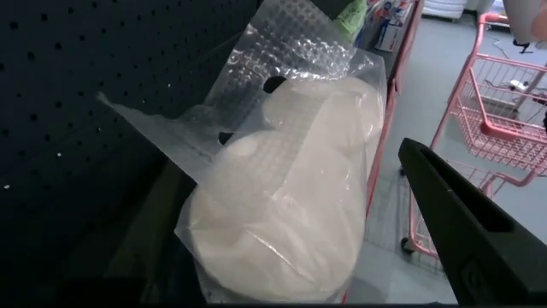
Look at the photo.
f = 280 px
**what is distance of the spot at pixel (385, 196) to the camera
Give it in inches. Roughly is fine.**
59

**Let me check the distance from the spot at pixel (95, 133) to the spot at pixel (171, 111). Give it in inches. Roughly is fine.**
5

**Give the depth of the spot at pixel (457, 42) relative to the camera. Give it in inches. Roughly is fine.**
126

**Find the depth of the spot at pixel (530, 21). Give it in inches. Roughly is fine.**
20

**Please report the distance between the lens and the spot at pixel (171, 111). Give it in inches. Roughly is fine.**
17

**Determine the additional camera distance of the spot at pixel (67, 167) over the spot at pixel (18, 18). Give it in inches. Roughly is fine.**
3

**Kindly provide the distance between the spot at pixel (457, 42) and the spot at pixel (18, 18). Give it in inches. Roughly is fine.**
156

